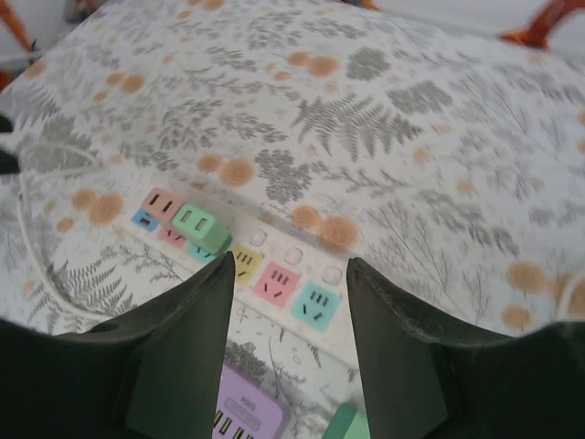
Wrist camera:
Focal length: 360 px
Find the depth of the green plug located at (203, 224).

321 mm or so.

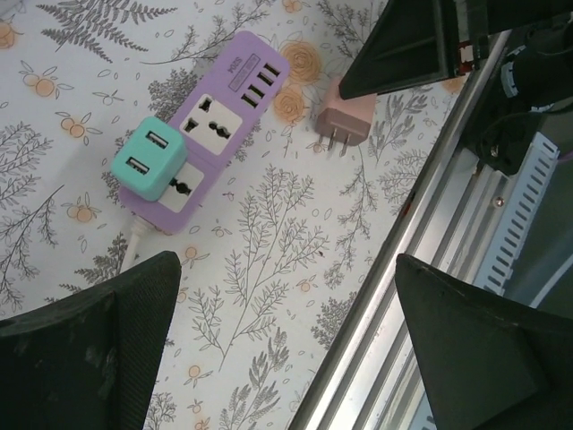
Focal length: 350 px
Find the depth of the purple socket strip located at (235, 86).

256 mm or so.

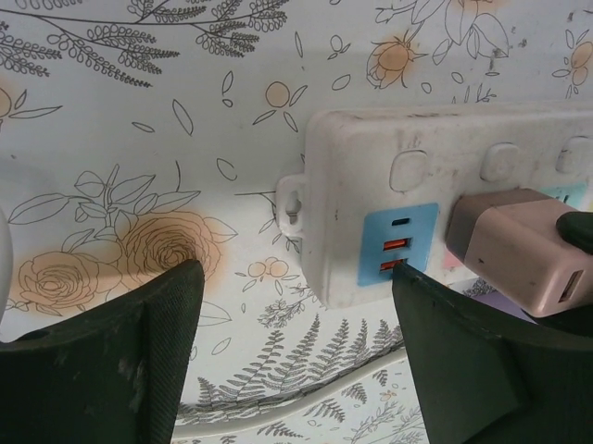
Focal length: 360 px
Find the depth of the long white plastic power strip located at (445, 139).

130 mm or so.

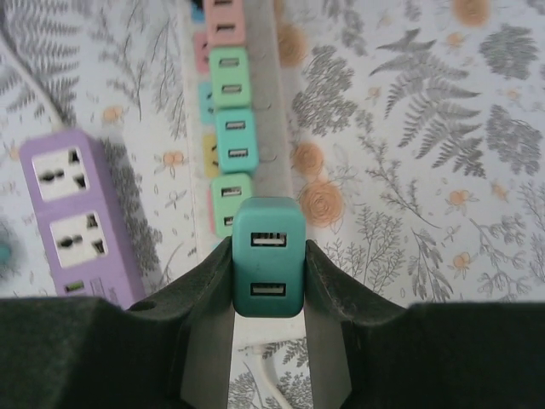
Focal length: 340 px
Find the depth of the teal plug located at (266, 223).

117 mm or so.

